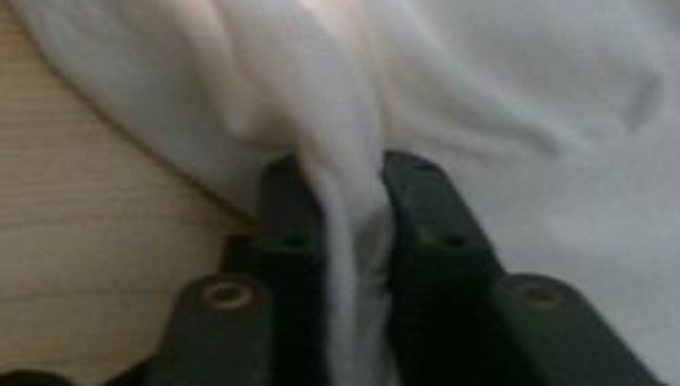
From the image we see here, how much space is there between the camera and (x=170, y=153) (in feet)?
0.324

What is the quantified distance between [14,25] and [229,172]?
4.7cm

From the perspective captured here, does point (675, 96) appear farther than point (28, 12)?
Yes

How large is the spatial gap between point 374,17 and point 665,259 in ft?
0.265

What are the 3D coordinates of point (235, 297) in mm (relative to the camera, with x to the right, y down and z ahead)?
(-13, 13, 74)

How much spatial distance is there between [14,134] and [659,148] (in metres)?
0.143

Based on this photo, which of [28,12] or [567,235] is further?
[567,235]

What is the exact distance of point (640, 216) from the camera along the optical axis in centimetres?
13.4

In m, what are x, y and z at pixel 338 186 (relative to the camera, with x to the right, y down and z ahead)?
(0.000, -0.001, 0.094)

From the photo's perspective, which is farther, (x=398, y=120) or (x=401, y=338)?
(x=398, y=120)

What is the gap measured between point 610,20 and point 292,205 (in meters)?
0.106

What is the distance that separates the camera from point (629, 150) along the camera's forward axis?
0.466 ft

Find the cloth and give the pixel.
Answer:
(534,23)

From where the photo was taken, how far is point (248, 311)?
69 mm

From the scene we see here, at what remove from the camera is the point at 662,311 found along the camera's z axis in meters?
0.125

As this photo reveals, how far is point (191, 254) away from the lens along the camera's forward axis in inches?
3.69

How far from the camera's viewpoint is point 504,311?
7.1cm

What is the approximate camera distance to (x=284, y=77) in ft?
0.315
